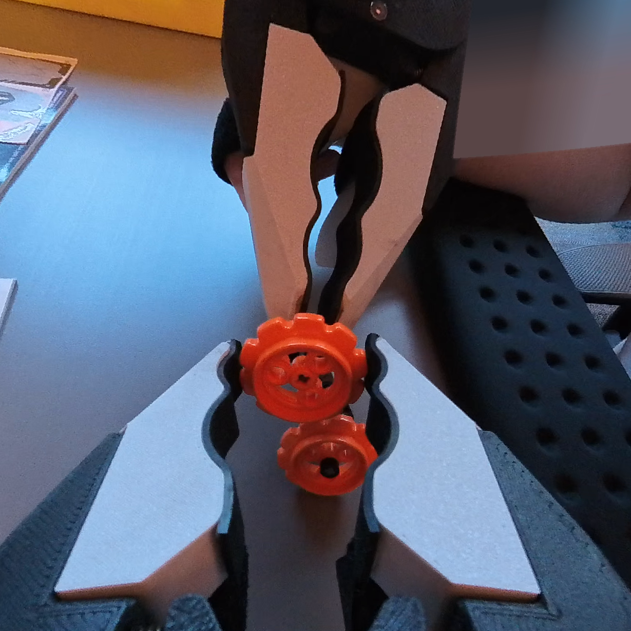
<question>Find the depth of the larger wheel near x=303, y=367. I need it in metres.</question>
<answer>0.121 m, roughly.</answer>
<question>How much farther away does the black perforated mat near x=560, y=368 sit than the smaller wheel near x=326, y=455 in metres?</question>
<answer>The gap is 0.071 m.</answer>
<question>Which of pixel x=44, y=625 and pixel x=327, y=169 is at the greater distance from the camera?</question>
<answer>Probably pixel x=327, y=169.</answer>
<question>Depth ordering question: pixel x=266, y=142 in front of pixel x=585, y=176 relative to the camera?</question>
<answer>Yes</answer>
